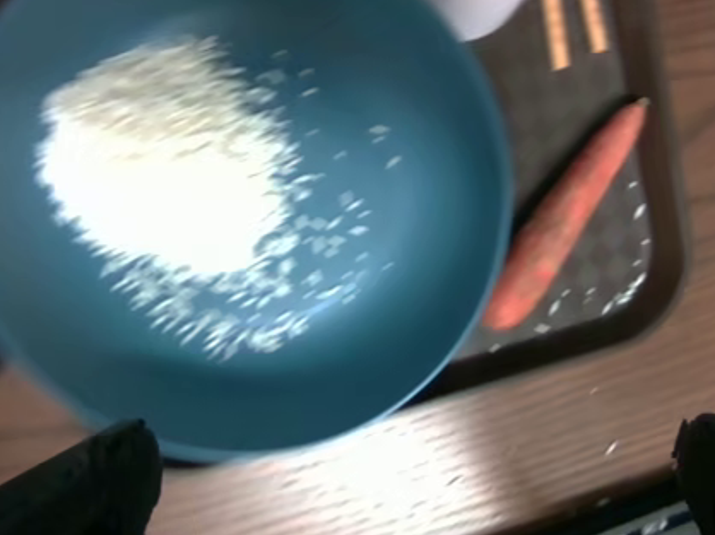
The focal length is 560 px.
**Measured horizontally, which side edge of the photo is a shorter distance from the blue plate at (17,354): left or right?
A) left
B) right**
A) left

**Would the carrot survive a crop that discards the left half of the image?
A) yes
B) no**
A) yes

